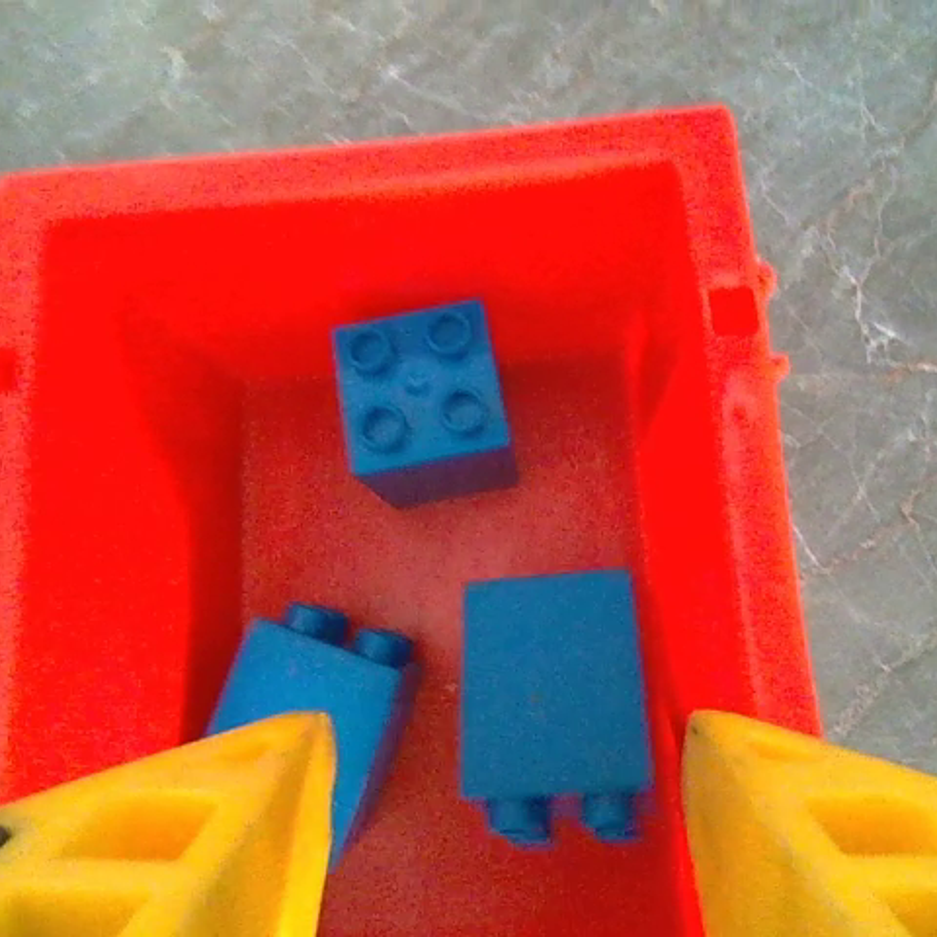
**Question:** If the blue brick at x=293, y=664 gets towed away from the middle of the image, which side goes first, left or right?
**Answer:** left

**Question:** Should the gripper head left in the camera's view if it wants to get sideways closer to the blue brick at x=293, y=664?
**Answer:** yes

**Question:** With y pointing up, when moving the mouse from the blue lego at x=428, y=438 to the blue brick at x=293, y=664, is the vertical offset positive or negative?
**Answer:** negative

